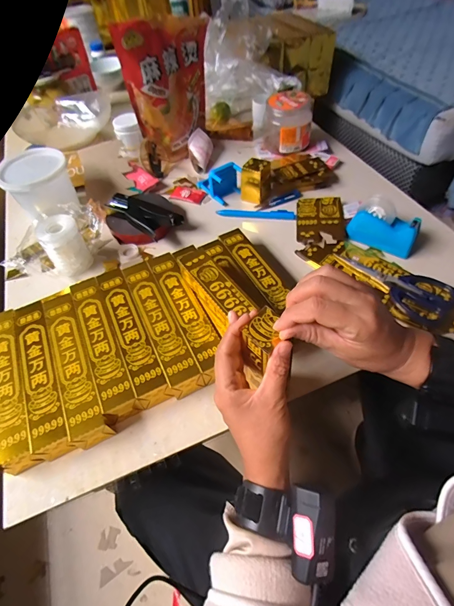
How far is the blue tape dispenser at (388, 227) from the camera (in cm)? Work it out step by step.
Edges: (355, 214), (417, 238)
Real span: about 11.6 cm
Span in the image = sqrt((417 - 355)^2 + (238 - 214)^2) = 66 px
Focal length: about 330 px
Distance = focal length * real span / span in the image = 330 * 11.6 / 66 = 58.0 cm
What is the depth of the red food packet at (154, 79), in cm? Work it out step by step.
Edges: (169, 15), (169, 162)
Real span: about 32.1 cm
Span in the image = 162 - 15 = 147 px
Distance = focal length * real span / span in the image = 330 * 32.1 / 147 = 72.1 cm
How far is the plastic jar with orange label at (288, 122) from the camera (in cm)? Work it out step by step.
Edges: (288, 90), (288, 154)
Real span: about 14.8 cm
Span in the image = 154 - 90 = 64 px
Distance = focal length * real span / span in the image = 330 * 14.8 / 64 = 76.3 cm
